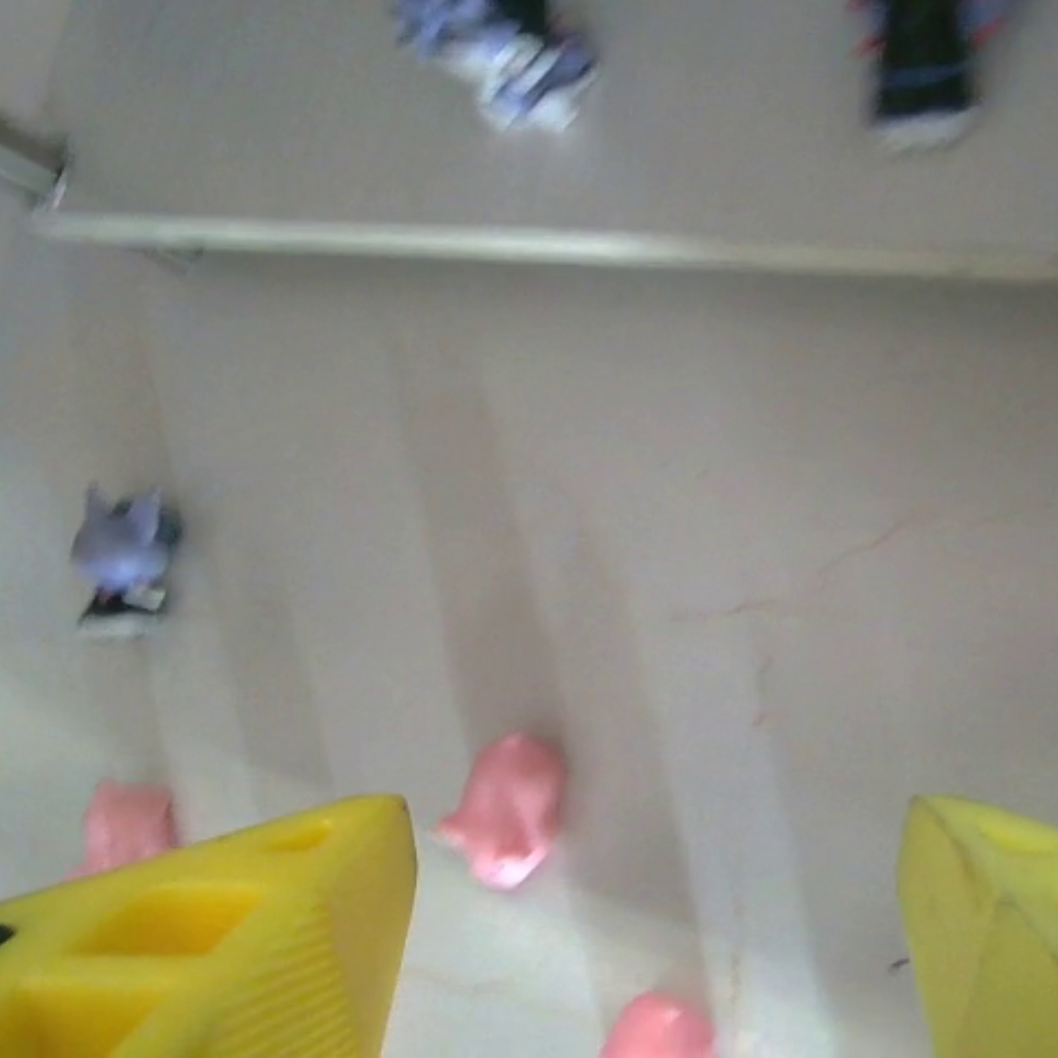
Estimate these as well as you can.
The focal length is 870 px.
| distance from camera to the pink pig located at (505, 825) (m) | 0.27 |
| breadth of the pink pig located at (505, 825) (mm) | 32 |
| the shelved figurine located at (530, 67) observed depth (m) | 0.24 |
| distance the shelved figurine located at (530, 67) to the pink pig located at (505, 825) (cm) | 22 |
